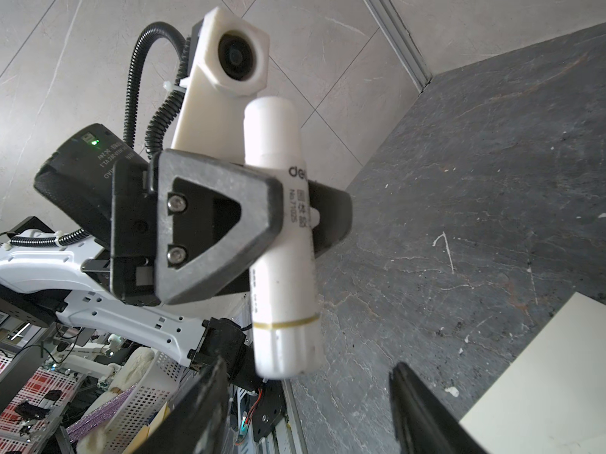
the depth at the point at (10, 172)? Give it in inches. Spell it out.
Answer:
Twenty-three inches.
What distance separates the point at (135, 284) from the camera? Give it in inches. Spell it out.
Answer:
Five inches.
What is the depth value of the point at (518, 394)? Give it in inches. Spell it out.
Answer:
Eight inches.
